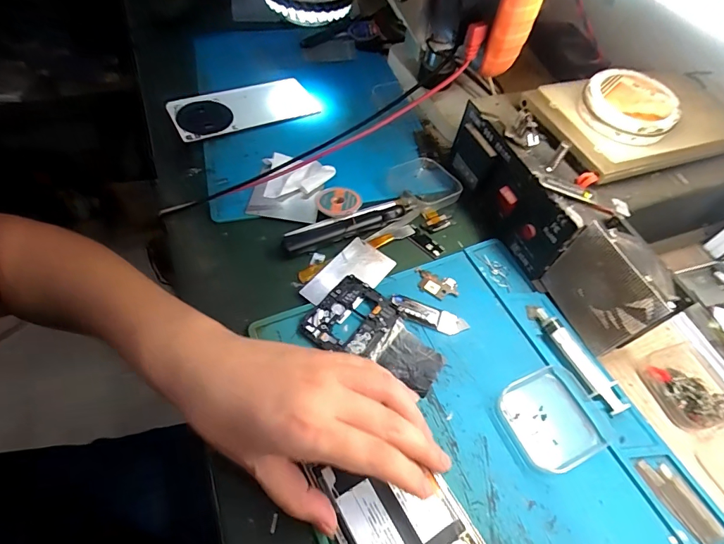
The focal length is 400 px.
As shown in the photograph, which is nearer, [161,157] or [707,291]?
[707,291]

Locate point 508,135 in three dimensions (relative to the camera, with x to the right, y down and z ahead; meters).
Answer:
(0.124, -0.115, 0.340)

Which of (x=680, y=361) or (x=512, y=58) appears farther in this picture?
(x=680, y=361)

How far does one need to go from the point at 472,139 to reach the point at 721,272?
10.78 inches

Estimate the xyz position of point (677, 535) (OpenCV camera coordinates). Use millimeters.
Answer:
(203, 169, 258)

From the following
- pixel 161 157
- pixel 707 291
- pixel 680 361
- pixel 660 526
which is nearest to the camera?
pixel 660 526

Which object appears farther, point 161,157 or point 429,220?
point 161,157

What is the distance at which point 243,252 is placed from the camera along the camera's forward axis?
36.6cm

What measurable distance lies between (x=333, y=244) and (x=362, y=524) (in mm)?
218

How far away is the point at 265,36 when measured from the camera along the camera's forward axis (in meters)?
0.57

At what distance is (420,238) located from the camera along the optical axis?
39.2 cm

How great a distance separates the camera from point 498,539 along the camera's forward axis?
0.25 meters

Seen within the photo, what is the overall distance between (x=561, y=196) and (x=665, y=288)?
9.4 cm

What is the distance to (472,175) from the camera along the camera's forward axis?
393 mm

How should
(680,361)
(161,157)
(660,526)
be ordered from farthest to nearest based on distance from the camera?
(161,157) → (680,361) → (660,526)

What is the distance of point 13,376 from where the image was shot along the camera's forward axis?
1045 millimetres

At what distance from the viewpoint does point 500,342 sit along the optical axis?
32.9 cm

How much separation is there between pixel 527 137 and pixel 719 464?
0.930 ft

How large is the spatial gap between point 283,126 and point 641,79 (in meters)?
0.35

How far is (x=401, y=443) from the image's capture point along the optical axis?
9.39 inches

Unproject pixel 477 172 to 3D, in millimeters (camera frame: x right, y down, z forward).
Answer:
(110, -94, 383)

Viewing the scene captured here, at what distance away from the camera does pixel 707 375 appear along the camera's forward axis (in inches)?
13.03

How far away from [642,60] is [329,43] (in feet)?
1.26
